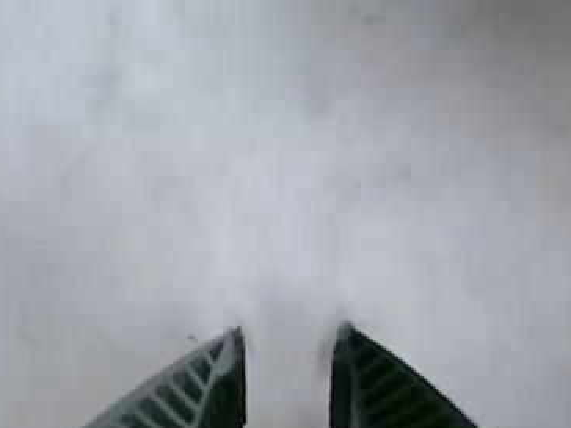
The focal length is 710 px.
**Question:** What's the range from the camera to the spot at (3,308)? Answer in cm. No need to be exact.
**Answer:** approximately 18 cm

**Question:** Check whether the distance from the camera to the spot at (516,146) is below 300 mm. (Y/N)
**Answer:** Y

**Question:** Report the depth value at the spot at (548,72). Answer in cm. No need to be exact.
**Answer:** approximately 14 cm

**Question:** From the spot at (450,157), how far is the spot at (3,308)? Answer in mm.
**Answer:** approximately 115 mm

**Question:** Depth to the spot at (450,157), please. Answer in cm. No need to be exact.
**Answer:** approximately 15 cm

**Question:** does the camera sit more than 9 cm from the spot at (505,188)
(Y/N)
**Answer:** Y

